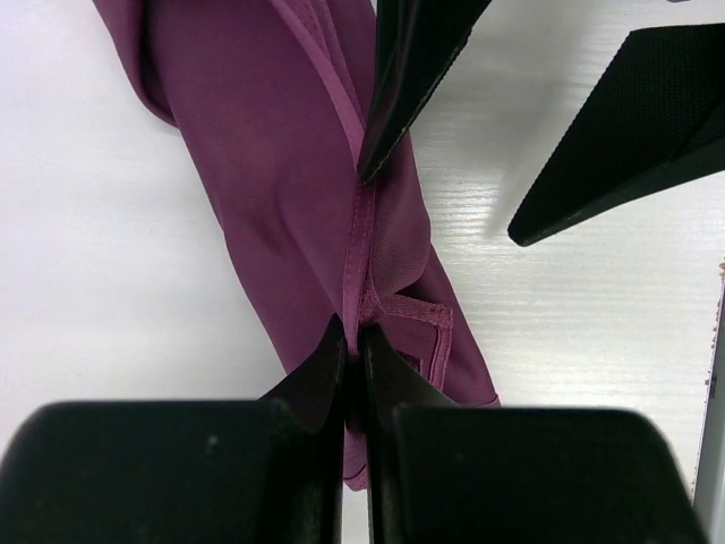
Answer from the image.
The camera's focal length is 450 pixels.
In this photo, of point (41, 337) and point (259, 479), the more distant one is point (41, 337).
